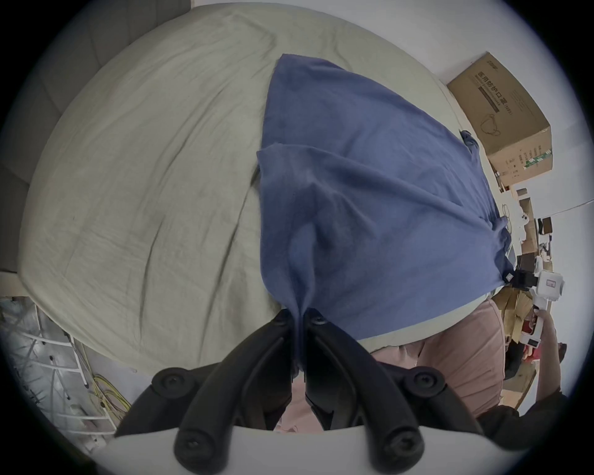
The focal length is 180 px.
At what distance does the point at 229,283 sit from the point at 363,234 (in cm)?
11.2

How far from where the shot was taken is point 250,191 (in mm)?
129

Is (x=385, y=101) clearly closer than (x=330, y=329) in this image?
No

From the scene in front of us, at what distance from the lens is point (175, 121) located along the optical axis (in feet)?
0.39

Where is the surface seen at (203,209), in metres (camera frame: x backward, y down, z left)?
(-0.120, -0.022, 0.071)

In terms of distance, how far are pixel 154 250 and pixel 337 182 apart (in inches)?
6.42

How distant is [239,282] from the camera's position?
119 millimetres

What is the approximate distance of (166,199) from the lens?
4.47 inches

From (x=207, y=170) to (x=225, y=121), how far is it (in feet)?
0.18

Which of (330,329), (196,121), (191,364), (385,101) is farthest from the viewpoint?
(385,101)

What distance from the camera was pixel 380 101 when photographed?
17.5 centimetres

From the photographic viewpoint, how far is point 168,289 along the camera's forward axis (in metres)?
0.11

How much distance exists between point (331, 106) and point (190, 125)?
0.15m

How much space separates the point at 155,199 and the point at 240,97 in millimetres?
130

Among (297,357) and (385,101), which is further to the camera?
(385,101)

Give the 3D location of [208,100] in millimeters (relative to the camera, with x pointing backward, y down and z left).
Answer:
(-126, -138, 88)

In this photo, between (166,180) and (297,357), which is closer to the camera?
(297,357)

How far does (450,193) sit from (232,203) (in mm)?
264

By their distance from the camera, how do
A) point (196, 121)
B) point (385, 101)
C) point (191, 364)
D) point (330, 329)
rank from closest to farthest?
1. point (330, 329)
2. point (191, 364)
3. point (196, 121)
4. point (385, 101)

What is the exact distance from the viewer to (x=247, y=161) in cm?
13.2

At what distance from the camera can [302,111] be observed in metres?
0.15

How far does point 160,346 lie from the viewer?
97 millimetres

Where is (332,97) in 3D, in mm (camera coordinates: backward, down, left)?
(-161, -165, -41)
